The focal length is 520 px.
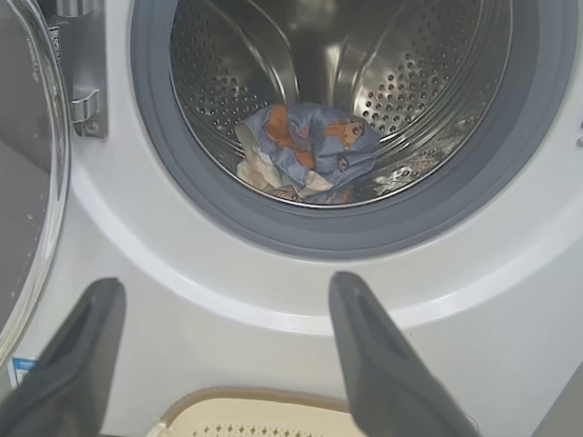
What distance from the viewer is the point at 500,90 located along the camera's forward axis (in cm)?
41.9

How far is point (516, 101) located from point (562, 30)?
0.196 ft

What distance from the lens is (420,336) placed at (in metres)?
0.489

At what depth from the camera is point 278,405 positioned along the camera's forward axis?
51.3 centimetres

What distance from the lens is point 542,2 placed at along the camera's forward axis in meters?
0.350

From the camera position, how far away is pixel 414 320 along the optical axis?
0.485m

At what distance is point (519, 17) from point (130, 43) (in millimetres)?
279

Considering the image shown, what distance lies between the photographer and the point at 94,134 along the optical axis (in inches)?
14.82

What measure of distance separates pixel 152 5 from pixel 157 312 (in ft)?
0.874

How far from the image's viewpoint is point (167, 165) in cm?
40.0

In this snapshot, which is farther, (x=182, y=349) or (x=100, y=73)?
(x=182, y=349)

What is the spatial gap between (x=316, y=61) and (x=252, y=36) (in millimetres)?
94

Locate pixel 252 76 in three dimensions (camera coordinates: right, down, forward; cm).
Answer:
(-5.0, -18.0, 64.3)

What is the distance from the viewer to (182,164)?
0.400 meters

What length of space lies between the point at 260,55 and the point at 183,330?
14.01 inches

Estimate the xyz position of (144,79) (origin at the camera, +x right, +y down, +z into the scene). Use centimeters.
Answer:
(-10.6, -10.0, 35.8)

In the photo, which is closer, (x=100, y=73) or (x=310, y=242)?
(x=100, y=73)

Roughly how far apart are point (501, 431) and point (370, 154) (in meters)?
0.320

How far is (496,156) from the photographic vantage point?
41.6 centimetres

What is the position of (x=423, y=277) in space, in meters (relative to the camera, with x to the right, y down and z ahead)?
(0.116, 0.053, 0.476)
